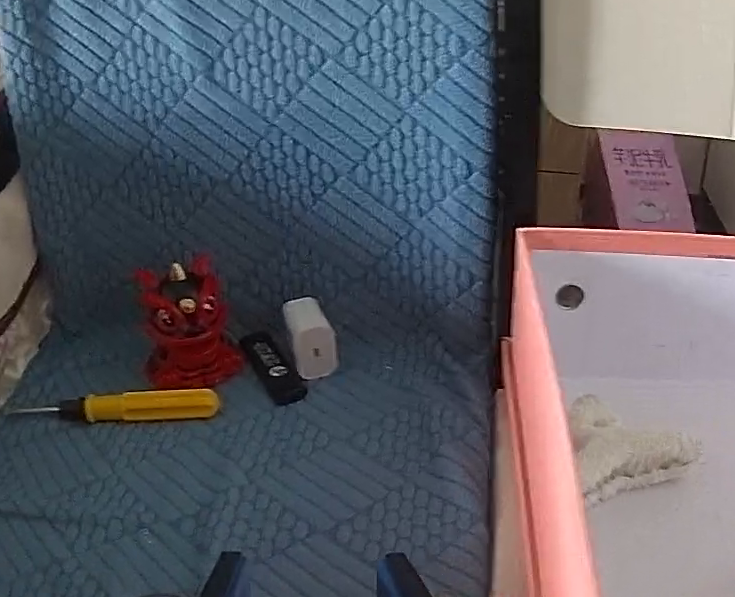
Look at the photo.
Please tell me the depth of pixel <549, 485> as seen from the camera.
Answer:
About 30.4 centimeters.
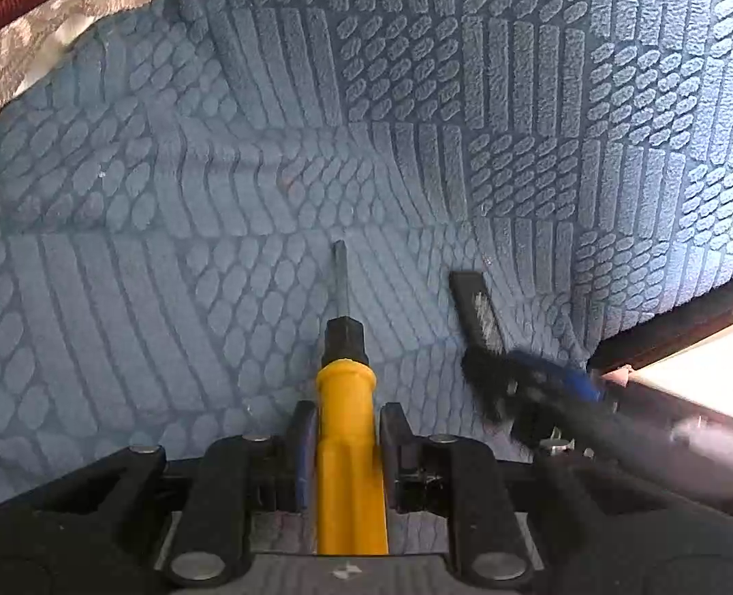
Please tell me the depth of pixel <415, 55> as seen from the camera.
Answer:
About 21.7 centimeters.
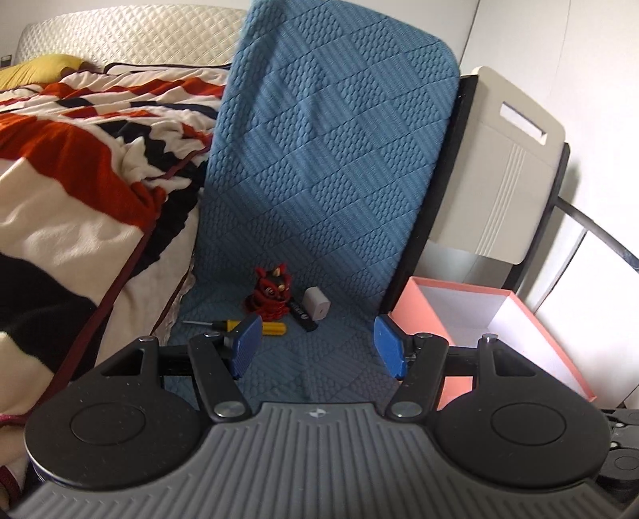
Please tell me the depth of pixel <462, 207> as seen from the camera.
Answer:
About 49.4 centimeters.
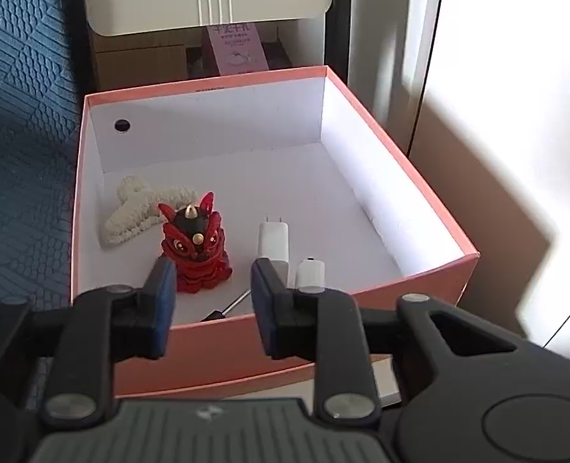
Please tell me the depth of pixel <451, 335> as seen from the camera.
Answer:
About 8.5 centimeters.
